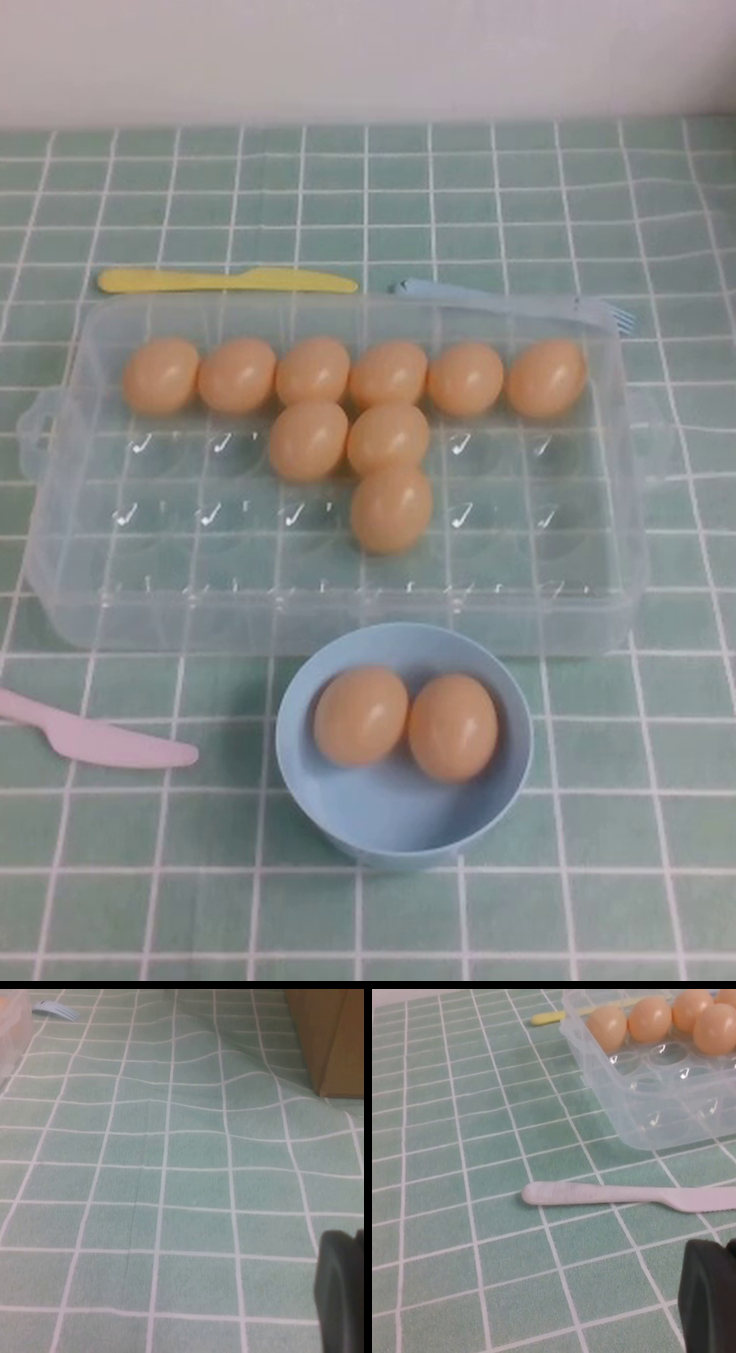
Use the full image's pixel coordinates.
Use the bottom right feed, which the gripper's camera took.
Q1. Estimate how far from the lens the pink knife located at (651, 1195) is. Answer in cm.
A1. 31.3 cm from the camera.

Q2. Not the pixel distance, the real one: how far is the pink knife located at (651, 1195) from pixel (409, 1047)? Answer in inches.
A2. Around 15.1 in, point to point.

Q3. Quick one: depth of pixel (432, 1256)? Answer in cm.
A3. Depth: 29.4 cm.

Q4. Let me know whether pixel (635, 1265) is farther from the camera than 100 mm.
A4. yes

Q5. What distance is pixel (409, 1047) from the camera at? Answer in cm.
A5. About 55.9 cm.

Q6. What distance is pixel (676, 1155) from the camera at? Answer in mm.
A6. The camera is 352 mm from pixel (676, 1155).

